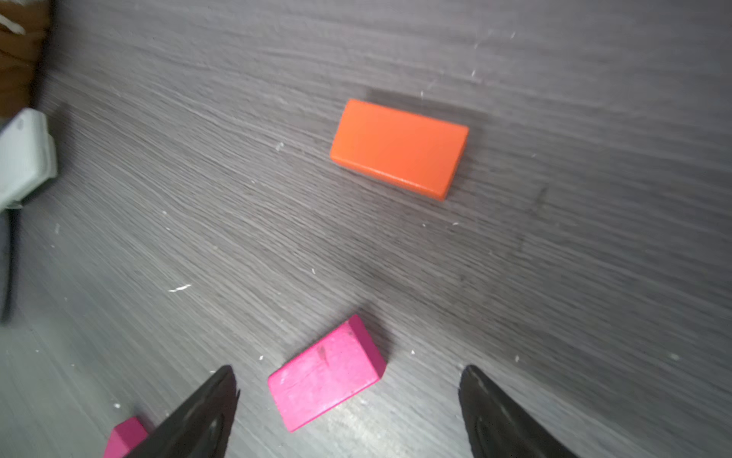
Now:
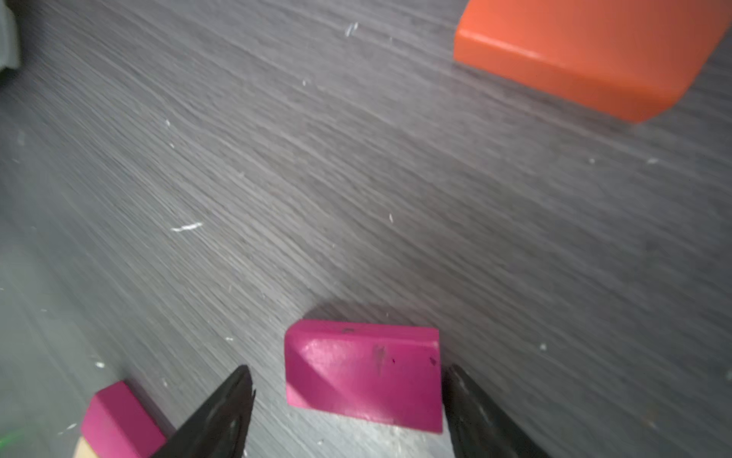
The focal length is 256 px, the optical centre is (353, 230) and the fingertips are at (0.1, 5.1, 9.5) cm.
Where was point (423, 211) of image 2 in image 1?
[332, 264]
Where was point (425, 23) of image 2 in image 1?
[322, 142]
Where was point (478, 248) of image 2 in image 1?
[367, 287]
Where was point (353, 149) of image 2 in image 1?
[286, 225]
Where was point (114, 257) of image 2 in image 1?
[127, 315]
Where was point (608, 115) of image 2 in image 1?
[426, 198]
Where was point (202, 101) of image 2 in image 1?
[187, 196]
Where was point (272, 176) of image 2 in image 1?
[236, 246]
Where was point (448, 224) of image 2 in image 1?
[348, 272]
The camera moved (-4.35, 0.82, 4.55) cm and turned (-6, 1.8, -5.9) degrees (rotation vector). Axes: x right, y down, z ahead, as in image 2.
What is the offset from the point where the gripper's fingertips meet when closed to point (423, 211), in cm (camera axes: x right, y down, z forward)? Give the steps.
Match in image 1: (332, 264)
Lens distortion: small
Without the rotation = (332, 264) rotated by (6, -1.8, 5.9) degrees = (322, 234)
Disparity in x = 322 - 423 = -101 px
Pixels from centre = 322 - 353 = -31 px
Depth = (focal length * move right - pixels from centre * move ahead) / disparity = (256 * (-4.35) - (-31) * 4.55) / (-101) = (-1113.6 - (-141.05)) / (-101) = -972.55 / (-101) = 9.6 cm
Right of the camera = (x - centre x) * depth / focal length = (423 - 353) * 9.6 / 256 = 2.6 cm
Down from the camera = (y - centre y) * depth / focal length = (211 - 230) * 9.6 / 256 = -0.7 cm
Offset = (right, down, depth) - fingertips = (2.6, -0.7, 9.6) - (0.1, 5.1, 9.5) = (2.5, -5.8, 0.1) cm
Between the fingers? no
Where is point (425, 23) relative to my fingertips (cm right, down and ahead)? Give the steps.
Match in image 1: (322, 142)
Lens distortion: small
Without the rotation = (322, 142) rotated by (6, -1.8, 5.9) degrees = (323, 107)
Disparity in x = 323 - 425 = -102 px
Pixels from centre = 323 - 353 = -30 px
Depth = (focal length * move right - pixels from centre * move ahead) / disparity = (256 * (-4.35) - (-30) * 4.55) / (-102) = (-1113.6 - (-136.5)) / (-102) = -977.1 / (-102) = 9.6 cm
Right of the camera ≈ 2.7 cm
Down from the camera ≈ -7.2 cm
Offset = (right, down, depth) - fingertips = (2.7, -7.2, 9.6) - (0.1, 5.1, 9.5) = (2.6, -12.3, 0.1) cm
Between the fingers? no
